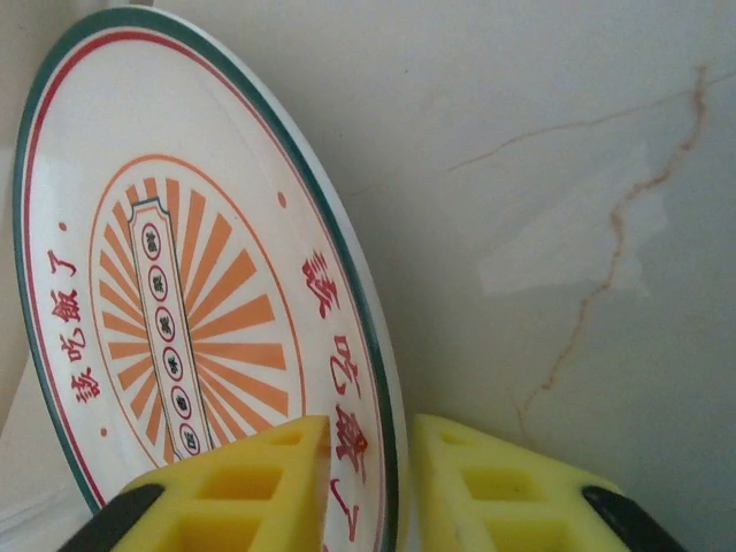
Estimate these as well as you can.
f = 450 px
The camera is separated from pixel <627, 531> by 2.2 inches.
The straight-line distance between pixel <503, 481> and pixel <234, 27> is 4.3 inches.
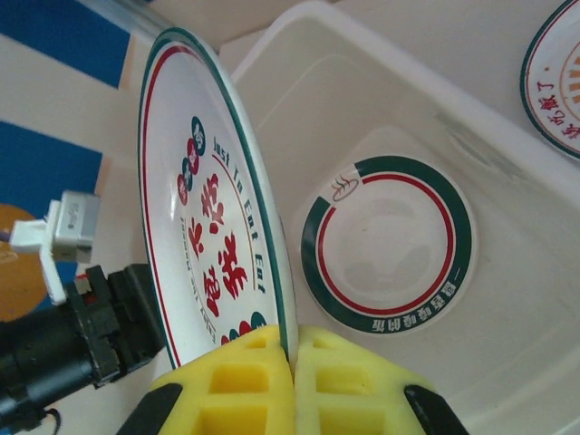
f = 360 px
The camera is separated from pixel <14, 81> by 18.5 inches.
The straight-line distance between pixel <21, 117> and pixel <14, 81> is 1.8 inches.
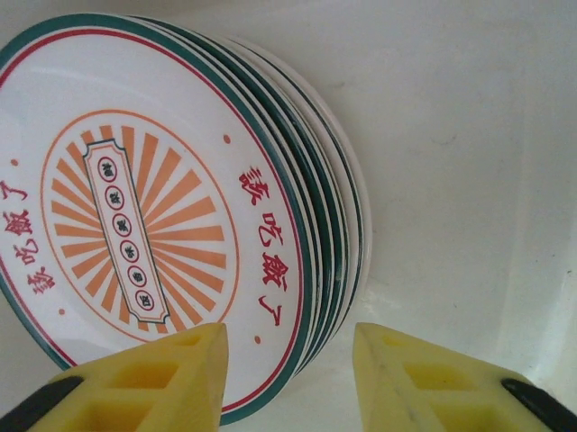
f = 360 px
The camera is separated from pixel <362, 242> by 6.0 inches.
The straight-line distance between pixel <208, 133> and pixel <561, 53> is 5.0 inches.
